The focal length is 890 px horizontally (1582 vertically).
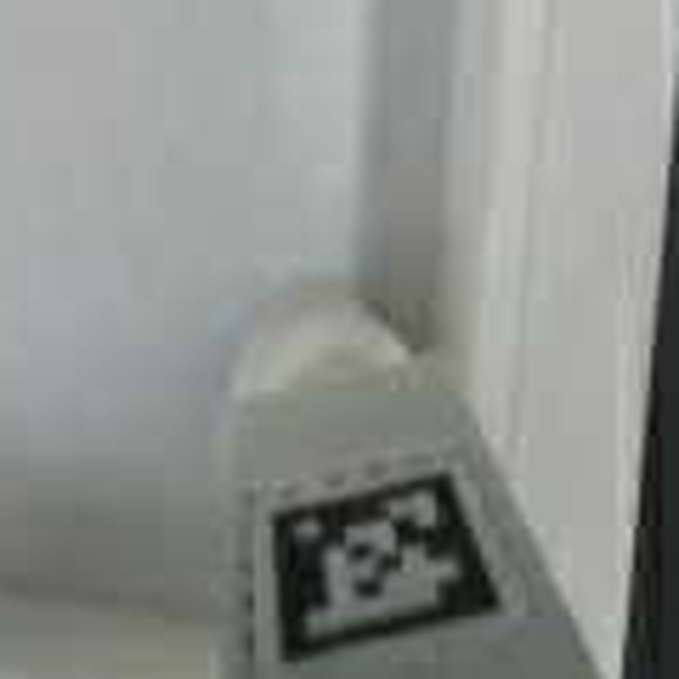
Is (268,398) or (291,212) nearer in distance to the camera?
(268,398)

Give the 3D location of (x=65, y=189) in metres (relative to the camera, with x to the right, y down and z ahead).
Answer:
(-0.047, -0.014, 0.151)

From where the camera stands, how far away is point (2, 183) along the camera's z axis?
0.490 feet

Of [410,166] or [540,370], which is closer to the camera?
[540,370]

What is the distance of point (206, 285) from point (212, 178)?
0.42 inches

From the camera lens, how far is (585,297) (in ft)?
0.460

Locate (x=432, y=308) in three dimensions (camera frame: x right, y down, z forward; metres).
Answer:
(0.017, -0.003, 0.163)

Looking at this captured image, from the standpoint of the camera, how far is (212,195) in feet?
0.510

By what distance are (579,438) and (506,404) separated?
1.2 centimetres

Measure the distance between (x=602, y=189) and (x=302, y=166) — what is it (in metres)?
0.051

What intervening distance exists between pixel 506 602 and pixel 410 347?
81 mm

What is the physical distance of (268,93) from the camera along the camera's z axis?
15.6cm

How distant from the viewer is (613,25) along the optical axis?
13.9 centimetres

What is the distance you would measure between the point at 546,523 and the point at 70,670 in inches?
2.93

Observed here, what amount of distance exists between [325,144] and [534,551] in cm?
7.9

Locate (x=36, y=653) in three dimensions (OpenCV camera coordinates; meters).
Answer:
(-0.047, 0.027, 0.136)

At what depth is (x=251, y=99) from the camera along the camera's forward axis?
0.511ft

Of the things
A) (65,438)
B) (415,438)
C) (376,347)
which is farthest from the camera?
(65,438)

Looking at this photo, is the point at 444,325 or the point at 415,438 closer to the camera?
the point at 415,438

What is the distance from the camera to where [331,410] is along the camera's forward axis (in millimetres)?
115

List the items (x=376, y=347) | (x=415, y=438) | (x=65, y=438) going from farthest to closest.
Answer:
1. (x=65, y=438)
2. (x=376, y=347)
3. (x=415, y=438)

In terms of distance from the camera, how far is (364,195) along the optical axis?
0.525 ft

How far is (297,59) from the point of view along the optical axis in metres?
0.156
